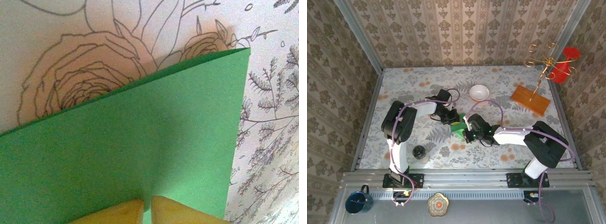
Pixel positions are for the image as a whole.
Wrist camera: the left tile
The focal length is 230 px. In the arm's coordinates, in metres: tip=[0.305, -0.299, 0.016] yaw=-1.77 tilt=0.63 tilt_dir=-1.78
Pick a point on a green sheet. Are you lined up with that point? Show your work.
Green sheet: pixel (128, 147)
Spot straight below the gripper: (144, 206)
Gap right in the image ≈ -0.009 m
Gap up in the image ≈ 0.033 m
Image right, in the arm's axes = (cos(yaw), sin(yaw)) = (cos(-1.77), sin(-1.77)) = (-0.198, -0.980)
Image up, in the arm's axes = (-sin(yaw), cos(yaw)) = (0.980, -0.198)
Move = gap right × image right + gap up × image up = -0.009 × (-0.198, -0.980) + 0.033 × (0.980, -0.198) = (0.034, 0.002) m
Target = tip + move = (0.305, -0.299) + (0.034, 0.002) = (0.339, -0.297) m
Length of the move = √(0.034² + 0.002²) = 0.034 m
Lined up (within 0.02 m)? 0.034 ≥ 0.02, so no
